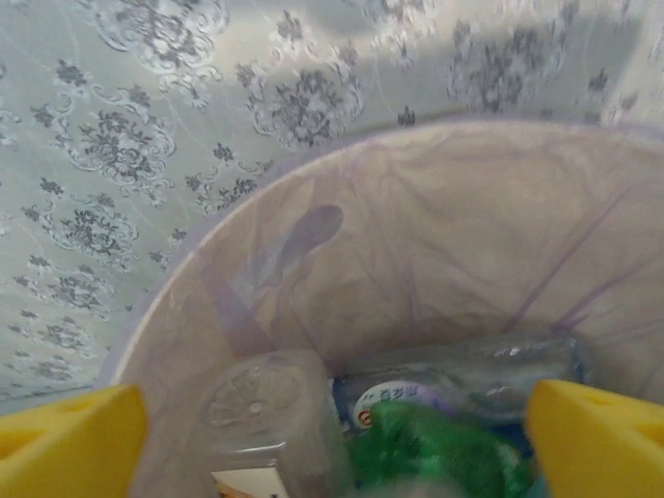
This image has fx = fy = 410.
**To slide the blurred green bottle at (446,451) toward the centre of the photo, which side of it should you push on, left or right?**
Right.

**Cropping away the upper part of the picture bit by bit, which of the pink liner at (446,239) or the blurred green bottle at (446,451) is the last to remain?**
The blurred green bottle.

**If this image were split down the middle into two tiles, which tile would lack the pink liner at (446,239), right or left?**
Left.

